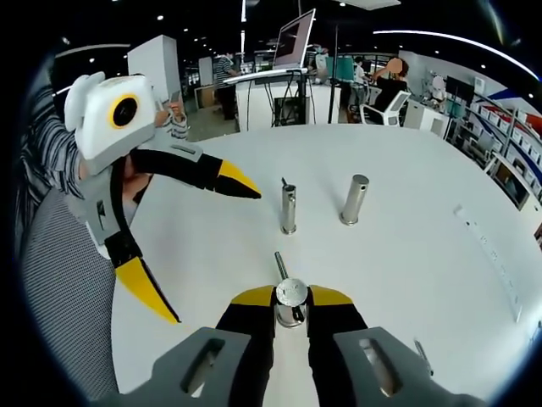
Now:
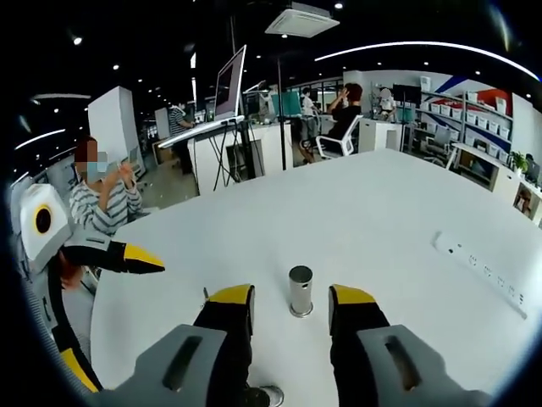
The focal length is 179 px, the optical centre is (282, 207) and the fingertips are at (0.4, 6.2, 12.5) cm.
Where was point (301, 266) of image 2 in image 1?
[361, 175]
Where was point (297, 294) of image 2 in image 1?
[353, 199]
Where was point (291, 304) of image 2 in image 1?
[342, 213]
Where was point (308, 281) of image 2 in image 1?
[366, 185]
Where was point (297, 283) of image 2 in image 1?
[358, 184]
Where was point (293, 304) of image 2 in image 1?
[343, 213]
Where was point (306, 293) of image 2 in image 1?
[359, 201]
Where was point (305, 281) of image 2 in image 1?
[363, 184]
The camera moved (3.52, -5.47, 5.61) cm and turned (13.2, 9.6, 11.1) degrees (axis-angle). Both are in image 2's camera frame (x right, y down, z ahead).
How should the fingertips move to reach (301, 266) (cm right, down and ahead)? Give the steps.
In image 1: (361, 175)
Lens distortion: too large to triangulate
Depth by eye ≈ 14.7 cm
Right of the camera ≈ 1.7 cm
Down from the camera ≈ 5.1 cm
From the fingertips = (right, down, depth) − fingertips = (1.7, 5.1, 14.7) − (0.4, 6.2, 12.5) = (1.3, -1.1, 2.2) cm
Between the fingers? no
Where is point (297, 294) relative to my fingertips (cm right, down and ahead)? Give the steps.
In image 1: (353, 199)
Lens distortion: too large to triangulate
Depth by eye ≈ 14.0 cm
Right of the camera ≈ 1.3 cm
Down from the camera ≈ 7.4 cm
From the fingertips = (right, down, depth) − fingertips = (1.3, 7.4, 14.0) − (0.4, 6.2, 12.5) = (0.9, 1.2, 1.5) cm
Between the fingers? maybe
